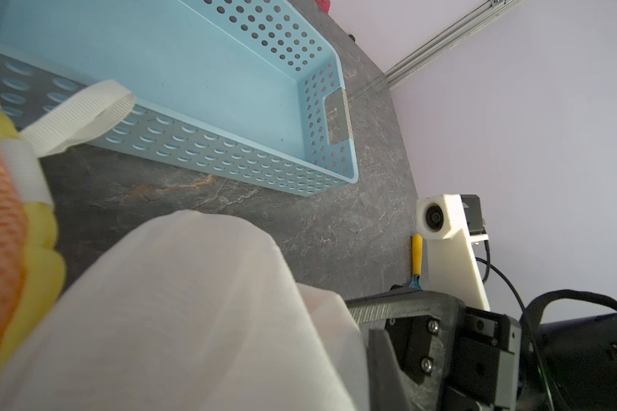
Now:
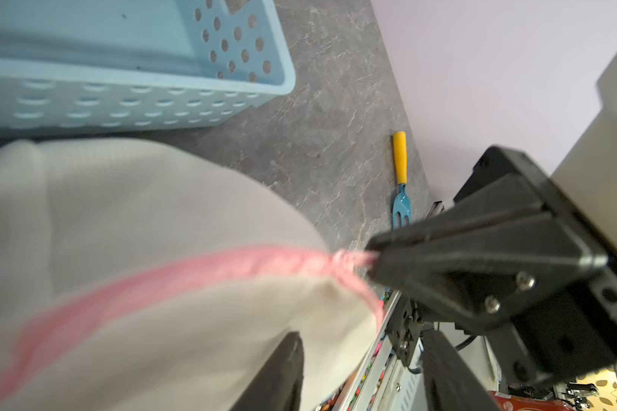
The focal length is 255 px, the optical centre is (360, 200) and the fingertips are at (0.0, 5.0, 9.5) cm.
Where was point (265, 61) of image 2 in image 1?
[344, 168]
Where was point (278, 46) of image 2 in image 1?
[353, 162]
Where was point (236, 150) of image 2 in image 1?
[312, 213]
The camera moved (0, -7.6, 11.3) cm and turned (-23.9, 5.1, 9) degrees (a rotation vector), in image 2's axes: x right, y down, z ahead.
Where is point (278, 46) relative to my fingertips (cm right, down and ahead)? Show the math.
Same point in image 1: (353, 162)
Lens distortion: small
With the camera's turn undone = (353, 162) rotated by (23.9, -5.1, -9) degrees = (310, 42)
Parallax in x = 310 - 278 = 32 px
Pixels from centre = 310 - 360 = -50 px
Depth = (focal length * move right - pixels from centre * move ahead) / parallax = (255 * 0 - (-50) * 11.3) / 32 = (0 - (-565)) / 32 = 565 / 32 = 17.7 cm
Right of the camera ~ -5.7 cm
Down from the camera ~ -10.1 cm
From the fingertips = (right, down, depth) - fingertips = (-5.7, -10.1, 17.7) - (0.0, 5.0, 9.5) = (-5.7, -15.1, 8.2) cm
Between the fingers? no
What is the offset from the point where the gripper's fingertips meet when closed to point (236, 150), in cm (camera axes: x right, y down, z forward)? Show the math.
Same point in image 1: (312, 213)
Lens distortion: small
With the camera's turn undone = (312, 213) rotated by (23.9, -5.1, -9) degrees = (278, 112)
Parallax in x = 278 - 236 = 42 px
Pixels from centre = 278 - 360 = -82 px
Depth = (focal length * move right - pixels from centre * move ahead) / parallax = (255 * 0 - (-82) * 11.3) / 42 = (0 - (-926.6)) / 42 = 926.6 / 42 = 22.1 cm
Right of the camera ~ -10.8 cm
Down from the camera ~ -4.1 cm
From the fingertips = (right, down, depth) - fingertips = (-10.8, -4.1, 22.1) - (0.0, 5.0, 9.5) = (-10.8, -9.1, 12.6) cm
Between the fingers? no
